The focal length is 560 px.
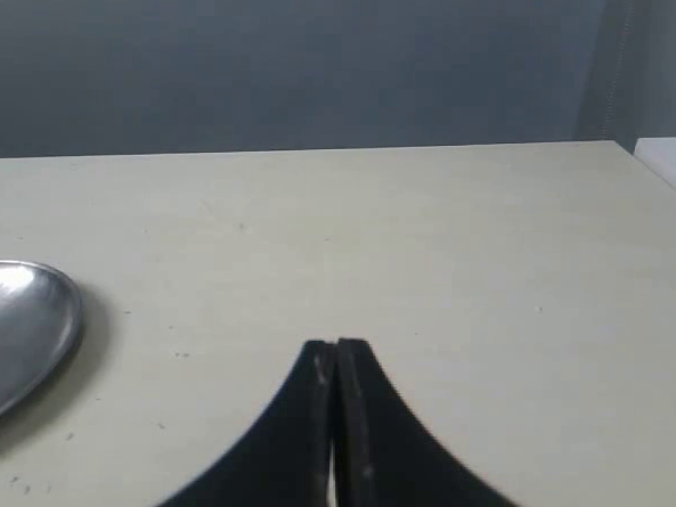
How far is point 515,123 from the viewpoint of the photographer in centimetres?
90.6

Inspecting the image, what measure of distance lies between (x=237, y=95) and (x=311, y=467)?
2.712 ft

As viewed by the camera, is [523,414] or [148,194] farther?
[148,194]

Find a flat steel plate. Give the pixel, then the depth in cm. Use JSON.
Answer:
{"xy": [17, 321], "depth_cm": 41.5}

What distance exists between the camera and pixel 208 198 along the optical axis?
58.2cm

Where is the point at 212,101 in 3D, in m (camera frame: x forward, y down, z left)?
(0.843, -0.229, 0.189)

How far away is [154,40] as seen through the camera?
0.79m

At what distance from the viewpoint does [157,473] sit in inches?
12.44

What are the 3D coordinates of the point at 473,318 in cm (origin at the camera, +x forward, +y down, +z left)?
(42.0, 4.8, -10.1)

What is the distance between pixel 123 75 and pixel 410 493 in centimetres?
86.3

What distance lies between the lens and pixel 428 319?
1.375 ft

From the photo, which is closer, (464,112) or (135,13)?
(135,13)

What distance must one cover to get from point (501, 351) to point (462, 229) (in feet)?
0.53

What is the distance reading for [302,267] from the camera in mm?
477

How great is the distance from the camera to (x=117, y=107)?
840 millimetres

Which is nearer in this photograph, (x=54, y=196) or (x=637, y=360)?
(x=637, y=360)

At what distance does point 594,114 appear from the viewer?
35.64 inches

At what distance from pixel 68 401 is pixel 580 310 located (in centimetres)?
36.0
